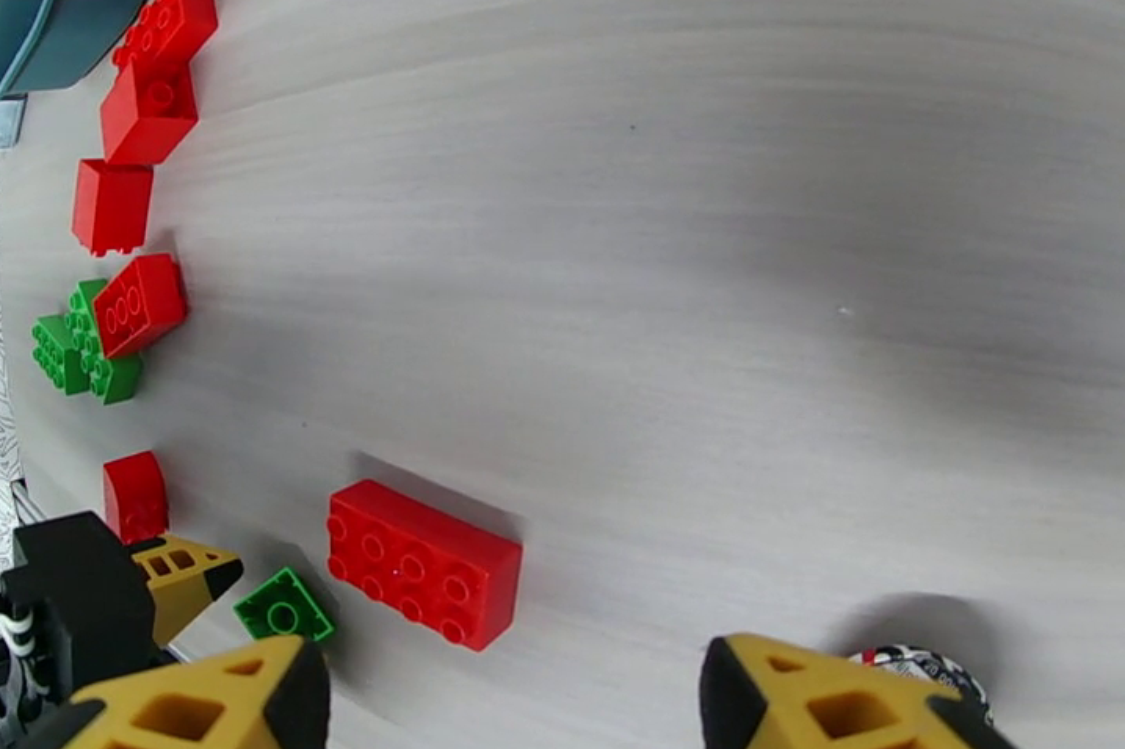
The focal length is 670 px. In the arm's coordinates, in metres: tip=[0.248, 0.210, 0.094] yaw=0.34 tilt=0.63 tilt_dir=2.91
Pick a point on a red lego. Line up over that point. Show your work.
Red lego: at (444, 572)
Spot straight below the gripper: (706, 497)
Gap right in the image ≈ -0.069 m
Gap up in the image ≈ -0.031 m
Image right, in the arm's axes = (cos(yaw), sin(yaw)) = (cos(0.34), sin(0.34)) = (0.943, 0.333)
Image up, in the arm's axes = (-sin(yaw), cos(yaw)) = (-0.333, 0.943)
Move = gap right * image right + gap up * image up = -0.069 * (0.943, 0.333) + (-0.031) * (-0.333, 0.943) = (-0.055, -0.052) m
Target = tip + move = (0.248, 0.210) + (-0.055, -0.052) = (0.193, 0.158) m
Distance to move = sqrt((-0.055)^2 + (-0.052)^2) = 0.076 m
Lined up before the move (within 0.02 m)? 0.076 >= 0.02, so no
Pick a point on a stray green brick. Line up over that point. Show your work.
Stray green brick: at (57, 354)
Spot straight below the gripper: (706, 497)
Gap right in the image ≈ -0.369 m
Gap up in the image ≈ 0.012 m
Image right, in the arm's axes = (cos(yaw), sin(yaw)) = (cos(0.34), sin(0.34)) = (0.943, 0.333)
Image up, in the arm's axes = (-sin(yaw), cos(yaw)) = (-0.333, 0.943)
Move = gap right * image right + gap up * image up = -0.369 * (0.943, 0.333) + 0.012 * (-0.333, 0.943) = (-0.352, -0.112) m
Target = tip + move = (0.248, 0.210) + (-0.352, -0.112) = (-0.104, 0.098) m
Distance to move = sqrt((-0.352)^2 + (-0.112)^2) = 0.369 m
Lined up before the move (within 0.02 m)? 0.369 >= 0.02, so no
